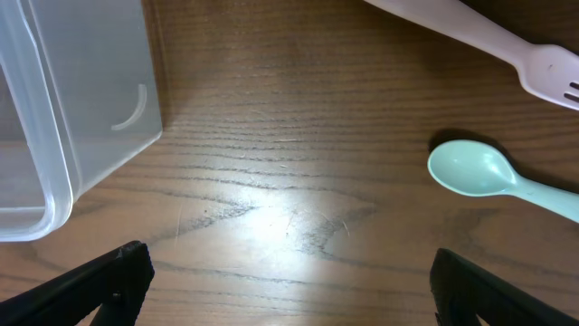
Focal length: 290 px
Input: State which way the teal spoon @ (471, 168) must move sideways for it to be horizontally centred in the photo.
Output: Left.
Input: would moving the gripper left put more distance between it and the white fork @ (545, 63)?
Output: Yes.
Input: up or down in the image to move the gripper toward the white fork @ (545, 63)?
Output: Up.
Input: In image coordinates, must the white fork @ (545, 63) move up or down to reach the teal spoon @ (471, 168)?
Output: Down.
